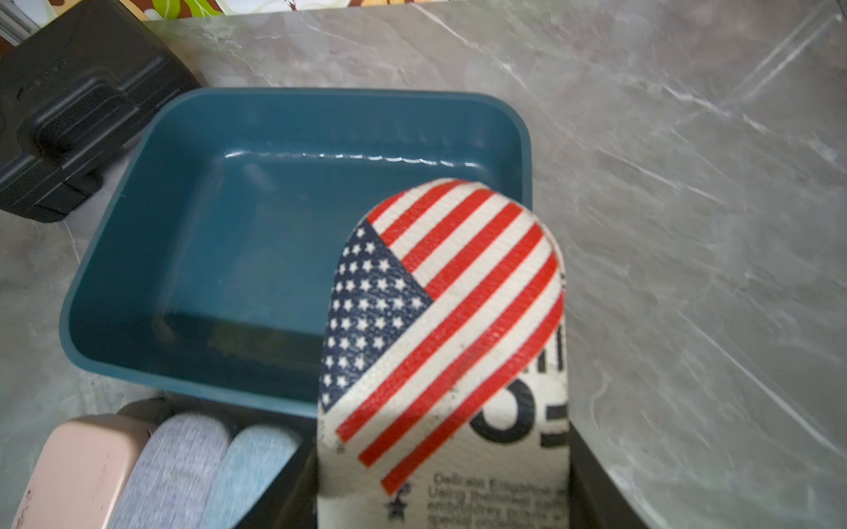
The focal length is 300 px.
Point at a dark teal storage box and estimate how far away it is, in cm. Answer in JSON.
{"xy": [275, 228], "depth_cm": 31.0}
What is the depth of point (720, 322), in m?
0.25
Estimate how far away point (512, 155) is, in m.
0.25
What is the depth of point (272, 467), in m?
0.18
